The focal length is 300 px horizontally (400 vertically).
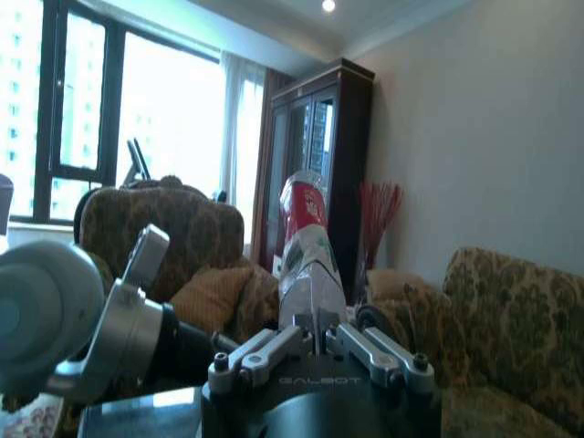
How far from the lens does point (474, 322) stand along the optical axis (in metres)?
1.69

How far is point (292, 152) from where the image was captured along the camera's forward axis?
3659 mm

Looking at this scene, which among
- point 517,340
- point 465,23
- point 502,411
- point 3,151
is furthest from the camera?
point 3,151

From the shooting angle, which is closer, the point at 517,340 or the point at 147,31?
the point at 517,340

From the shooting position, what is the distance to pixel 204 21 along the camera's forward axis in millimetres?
3166

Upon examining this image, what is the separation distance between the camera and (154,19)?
11.011 ft

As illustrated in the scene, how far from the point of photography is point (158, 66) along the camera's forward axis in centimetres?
389.3

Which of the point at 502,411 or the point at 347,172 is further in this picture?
the point at 347,172

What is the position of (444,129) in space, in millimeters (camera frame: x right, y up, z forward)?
(1182, 565, 2328)

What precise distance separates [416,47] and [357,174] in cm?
99.5

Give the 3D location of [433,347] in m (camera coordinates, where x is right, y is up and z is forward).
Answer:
(0.693, -0.460, 1.473)

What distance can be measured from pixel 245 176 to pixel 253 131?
50.7 centimetres

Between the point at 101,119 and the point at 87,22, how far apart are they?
0.84 meters

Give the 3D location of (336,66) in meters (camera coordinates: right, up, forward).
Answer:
(0.394, 1.139, 2.837)

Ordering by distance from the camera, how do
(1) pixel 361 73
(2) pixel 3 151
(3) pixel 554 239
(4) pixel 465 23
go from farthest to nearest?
(2) pixel 3 151, (1) pixel 361 73, (4) pixel 465 23, (3) pixel 554 239

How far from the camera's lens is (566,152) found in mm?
1676

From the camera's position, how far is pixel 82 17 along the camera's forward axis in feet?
11.45

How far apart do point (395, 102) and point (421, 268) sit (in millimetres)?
1192

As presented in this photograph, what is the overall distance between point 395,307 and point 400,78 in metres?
1.81

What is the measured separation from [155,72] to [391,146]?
3.11 metres

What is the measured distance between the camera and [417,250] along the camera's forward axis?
2.47m

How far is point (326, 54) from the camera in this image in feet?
11.81
